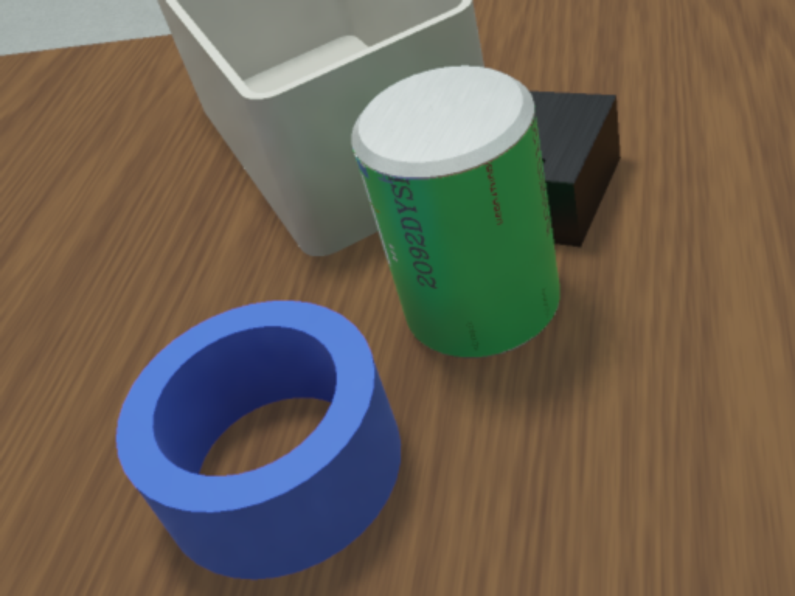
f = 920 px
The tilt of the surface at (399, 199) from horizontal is 90 degrees.
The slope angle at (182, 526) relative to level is 90 degrees.
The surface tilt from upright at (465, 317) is 0 degrees.
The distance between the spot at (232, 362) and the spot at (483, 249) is 122 mm.
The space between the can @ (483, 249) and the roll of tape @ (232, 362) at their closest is 32 mm.
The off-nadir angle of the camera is 48 degrees.
